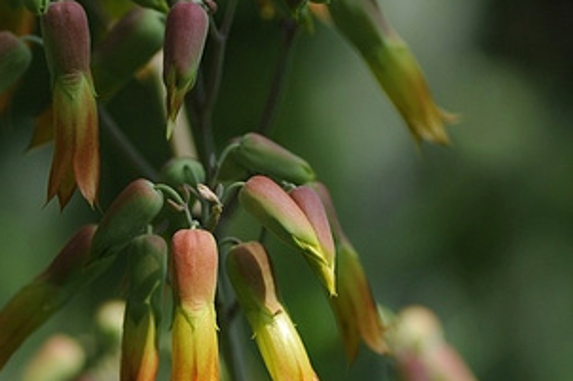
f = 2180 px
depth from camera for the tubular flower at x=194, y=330 The tubular flower at x=194, y=330 has a depth from the camera of 270 mm.
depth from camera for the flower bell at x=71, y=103 The flower bell at x=71, y=103 has a depth from the camera of 271 mm.
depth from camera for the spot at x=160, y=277 The spot at x=160, y=277 has a depth from the camera of 273 mm.
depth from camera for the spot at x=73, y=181 The spot at x=73, y=181 has a depth from the camera of 272 mm.
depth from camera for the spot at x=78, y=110 The spot at x=78, y=110 has a depth from the camera of 271 mm.
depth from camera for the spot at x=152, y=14 The spot at x=152, y=14 has a depth from the camera of 280 mm.
